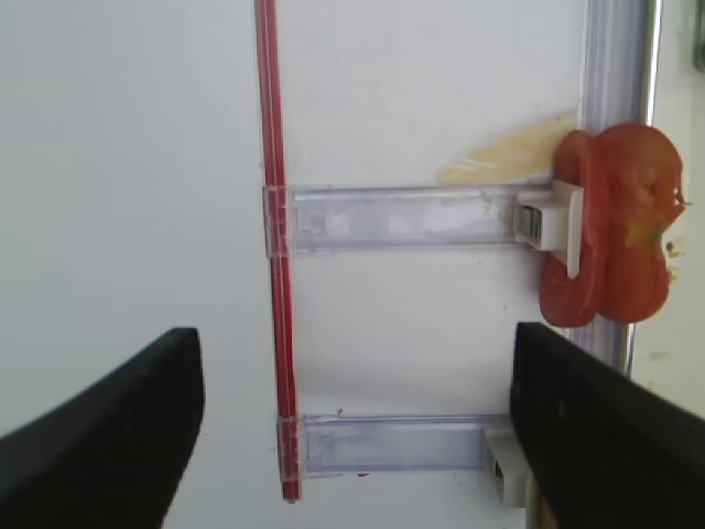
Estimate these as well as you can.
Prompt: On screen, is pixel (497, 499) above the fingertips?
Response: No.

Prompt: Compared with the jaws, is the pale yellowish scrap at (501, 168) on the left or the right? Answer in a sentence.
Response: Relative to my fingers, the pale yellowish scrap at (501, 168) is on my right.

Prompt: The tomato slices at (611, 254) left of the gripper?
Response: no

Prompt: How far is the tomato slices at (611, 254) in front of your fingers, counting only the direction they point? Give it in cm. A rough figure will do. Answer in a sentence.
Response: Along where the gripper points, the separation between its tips and the tomato slices at (611, 254) is 13 cm.

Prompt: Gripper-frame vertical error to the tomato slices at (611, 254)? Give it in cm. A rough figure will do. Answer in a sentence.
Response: The TCP, moving up or down in the gripper frame to center on the tomato slices at (611, 254), needs to go 3 cm down.

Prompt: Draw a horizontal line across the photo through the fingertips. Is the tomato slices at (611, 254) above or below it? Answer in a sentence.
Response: In the photo, the tomato slices at (611, 254) is above the fingertips.

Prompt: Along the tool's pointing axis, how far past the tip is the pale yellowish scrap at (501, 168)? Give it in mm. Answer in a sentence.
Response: The forward distance from the fingertips along the gripper's pointing direction to the pale yellowish scrap at (501, 168) is 177 mm.

